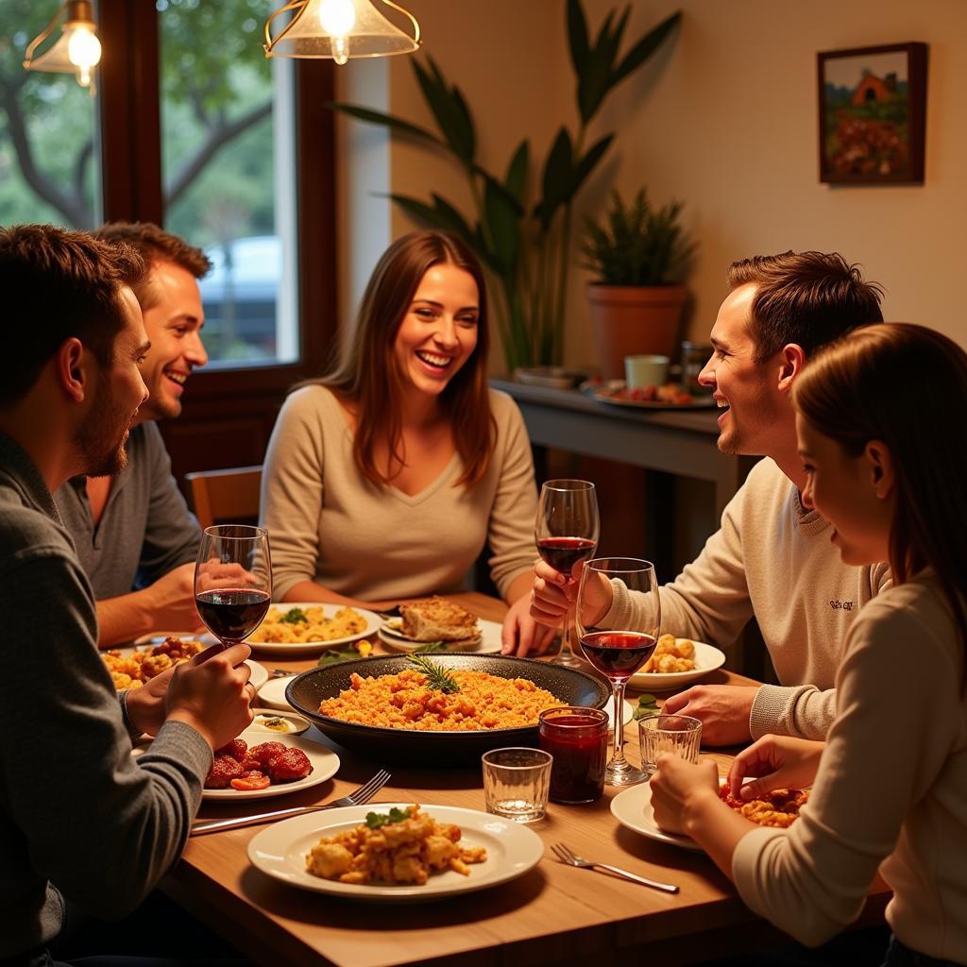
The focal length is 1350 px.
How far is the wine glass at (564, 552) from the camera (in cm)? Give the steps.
Edge pixels: (566, 479), (566, 665)
True span ≈ 27.8 cm
Apparent span = 665 − 479 = 186 px
Distance from the camera = focal length × true span ÷ apparent span = 1350 × 27.8 ÷ 186 = 201.8 cm
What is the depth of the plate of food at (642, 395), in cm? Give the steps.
Edge pixels: (592, 395), (712, 395)
True span ≈ 32.4 cm
Apparent span = 712 − 592 = 120 px
Distance from the camera = focal length × true span ÷ apparent span = 1350 × 32.4 ÷ 120 = 364.5 cm
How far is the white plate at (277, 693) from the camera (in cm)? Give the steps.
Edge pixels: (262, 705), (293, 676)
True span ≈ 6.2 cm
Apparent span = √((293 − 262)² + (705 − 676)²) = 42 px
Distance from the camera = focal length × true span ÷ apparent span = 1350 × 6.2 ÷ 42 = 199.3 cm
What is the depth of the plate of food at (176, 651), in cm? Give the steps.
Edge pixels: (106, 665), (263, 666)
True span ≈ 23.7 cm
Apparent span = √((263 − 106)² + (666 − 665)²) = 157 px
Distance from the camera = focal length × true span ÷ apparent span = 1350 × 23.7 ÷ 157 = 203.8 cm
